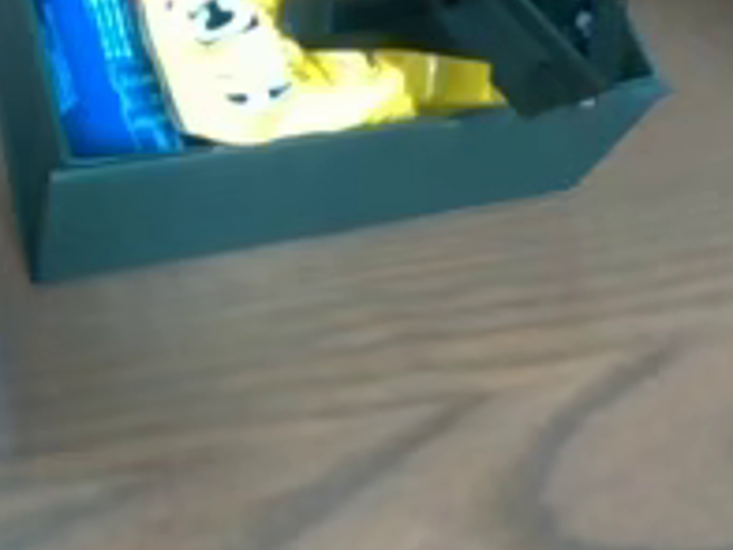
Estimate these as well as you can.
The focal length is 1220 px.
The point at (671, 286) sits 461 millimetres from the camera.
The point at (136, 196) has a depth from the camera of 352 millimetres.
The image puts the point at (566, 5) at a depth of 298 millimetres.
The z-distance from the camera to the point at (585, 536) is 411 millimetres.
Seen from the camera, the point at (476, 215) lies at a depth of 449 millimetres.
